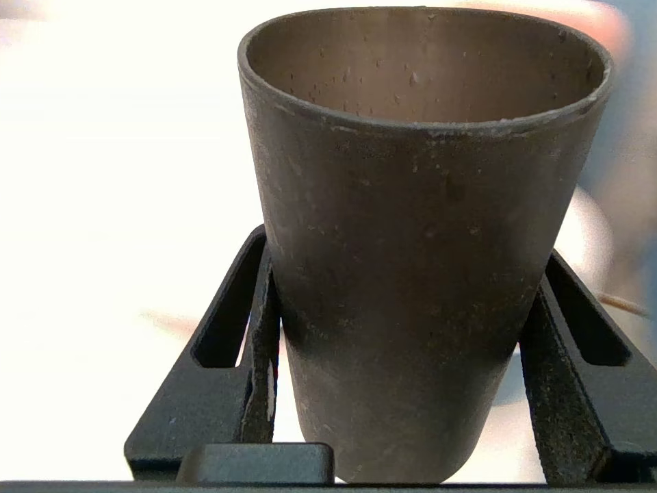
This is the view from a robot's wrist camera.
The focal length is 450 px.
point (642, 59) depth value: 919 mm
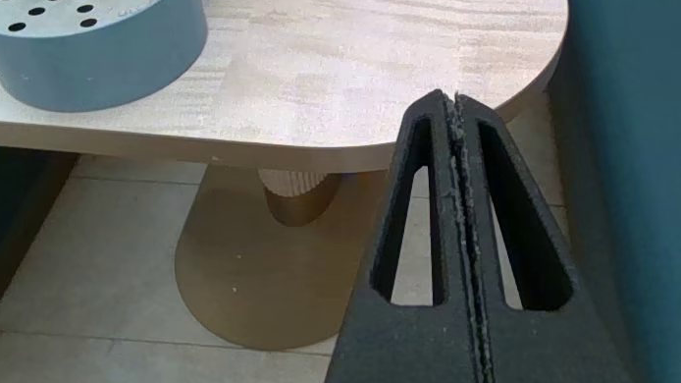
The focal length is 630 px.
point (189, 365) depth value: 1016 mm
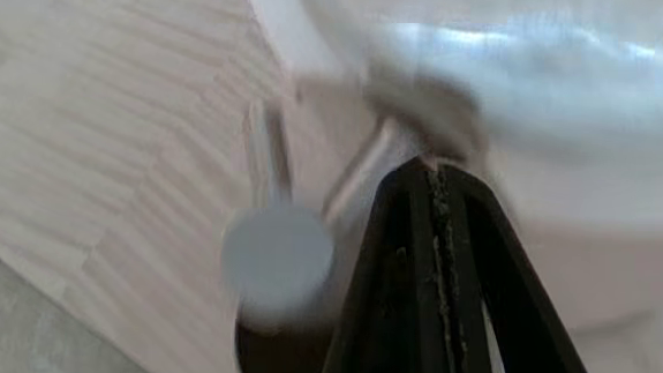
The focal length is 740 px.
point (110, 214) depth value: 453 mm
